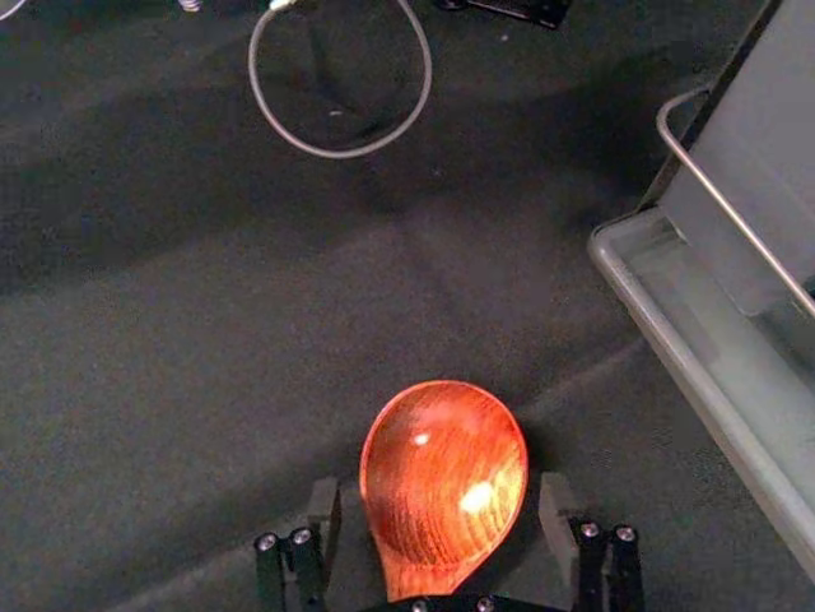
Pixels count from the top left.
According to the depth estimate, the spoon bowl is 19.2cm from the camera.
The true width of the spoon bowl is 6.2cm.
